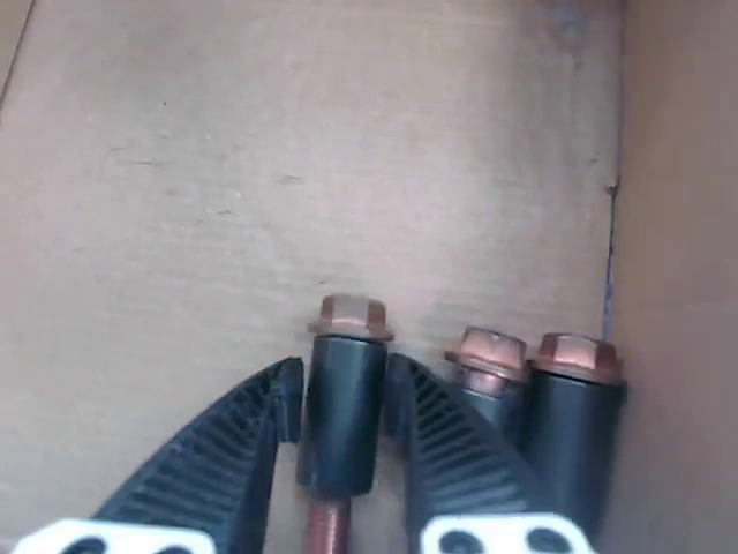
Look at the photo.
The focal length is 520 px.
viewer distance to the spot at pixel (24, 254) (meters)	0.159
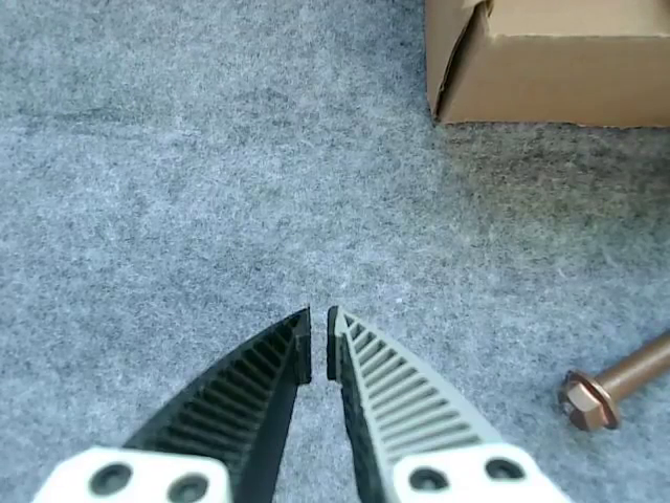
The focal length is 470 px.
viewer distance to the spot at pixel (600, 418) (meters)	0.139
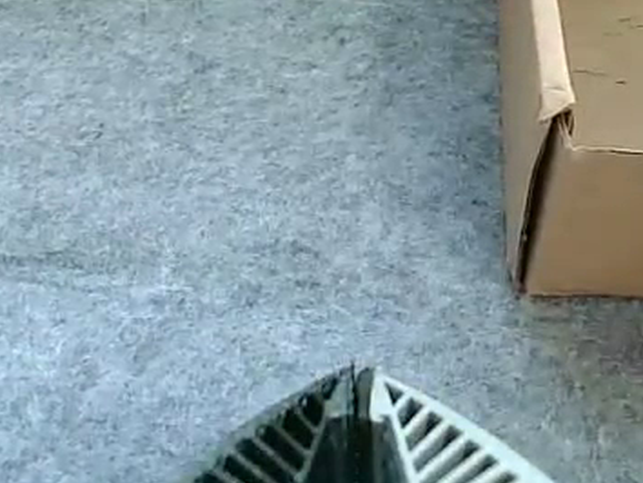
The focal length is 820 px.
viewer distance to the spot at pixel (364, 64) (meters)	0.262
